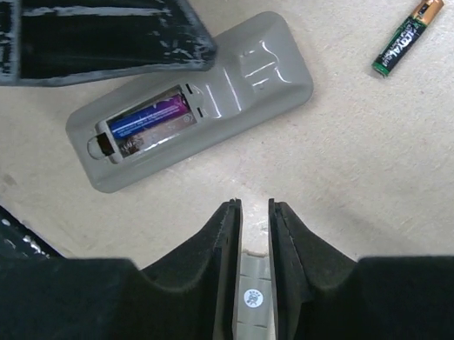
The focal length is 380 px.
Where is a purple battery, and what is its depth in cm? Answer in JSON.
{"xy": [170, 109], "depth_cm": 18.9}
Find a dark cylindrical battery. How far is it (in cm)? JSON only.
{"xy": [410, 30], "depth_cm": 17.8}
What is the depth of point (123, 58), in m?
0.14
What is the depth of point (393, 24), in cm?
18.7
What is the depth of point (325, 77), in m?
0.20
